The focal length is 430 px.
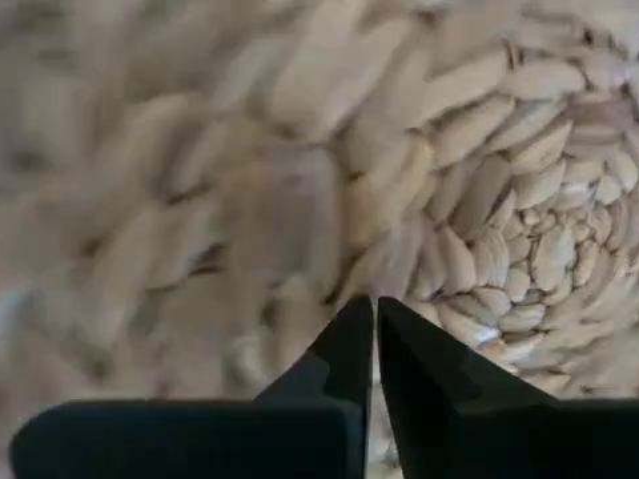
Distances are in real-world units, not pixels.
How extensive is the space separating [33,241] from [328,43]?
0.196 feet

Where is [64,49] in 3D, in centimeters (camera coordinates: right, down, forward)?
(-3.7, -2.8, 6.4)

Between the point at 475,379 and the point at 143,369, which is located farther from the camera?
the point at 143,369

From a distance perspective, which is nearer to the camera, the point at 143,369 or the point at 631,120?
the point at 143,369

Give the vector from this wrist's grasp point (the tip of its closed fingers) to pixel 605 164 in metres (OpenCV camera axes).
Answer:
(0.063, -0.041, 0.006)

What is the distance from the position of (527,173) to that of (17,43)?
0.342ft

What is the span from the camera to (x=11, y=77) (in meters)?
0.063

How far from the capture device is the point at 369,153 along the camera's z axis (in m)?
0.088

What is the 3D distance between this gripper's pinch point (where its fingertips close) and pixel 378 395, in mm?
21

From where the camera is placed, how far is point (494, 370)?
0.067 meters

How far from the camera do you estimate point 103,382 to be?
0.275 ft

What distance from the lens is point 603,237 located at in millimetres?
125

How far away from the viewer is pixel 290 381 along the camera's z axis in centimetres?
6.3

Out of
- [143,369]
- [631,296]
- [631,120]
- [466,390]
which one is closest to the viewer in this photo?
[466,390]

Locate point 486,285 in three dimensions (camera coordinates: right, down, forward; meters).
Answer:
(0.045, 0.012, 0.113)

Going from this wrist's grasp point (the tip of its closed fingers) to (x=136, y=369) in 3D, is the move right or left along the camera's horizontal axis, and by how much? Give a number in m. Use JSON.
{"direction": "left", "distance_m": 0.051}

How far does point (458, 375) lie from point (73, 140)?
0.229 feet

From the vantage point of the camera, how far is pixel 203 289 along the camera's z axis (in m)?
0.085

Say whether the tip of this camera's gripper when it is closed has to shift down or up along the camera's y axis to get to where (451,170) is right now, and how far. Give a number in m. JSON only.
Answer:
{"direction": "up", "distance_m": 0.036}

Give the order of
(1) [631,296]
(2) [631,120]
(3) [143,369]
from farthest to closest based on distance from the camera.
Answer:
(1) [631,296] → (2) [631,120] → (3) [143,369]

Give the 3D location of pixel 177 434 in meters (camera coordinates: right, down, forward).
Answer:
(-0.011, 0.015, 0.034)

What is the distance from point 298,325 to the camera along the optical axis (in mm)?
96

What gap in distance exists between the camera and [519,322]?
0.124 m

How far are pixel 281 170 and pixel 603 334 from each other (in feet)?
0.428

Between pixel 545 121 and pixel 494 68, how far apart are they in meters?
0.021

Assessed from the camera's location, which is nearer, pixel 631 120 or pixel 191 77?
pixel 191 77
